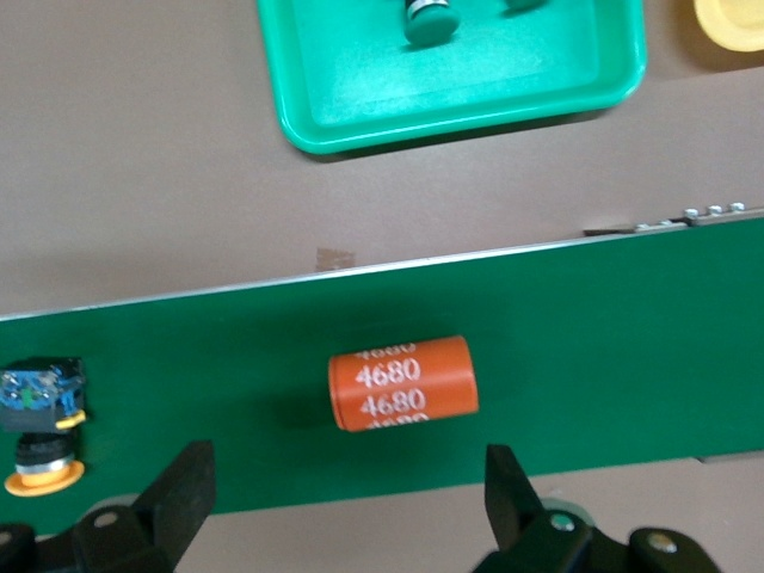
On which side of the orange cylinder do the gripper's jaws appear in the photo, left or right?
Answer:
Left.
Can you say whether the gripper must move left to come in line with the green tray seen at (478,102), which is not moving?
Answer:
No.
Suppose the gripper extends 40 cm forward. Do the fingertips end up short of the point level with the green tray seen at (478,102)?
Answer:
No.
To bring the green tray seen at (478,102) over to the orange cylinder, does the robot need to move it down or up in the image?
Answer:
Down.
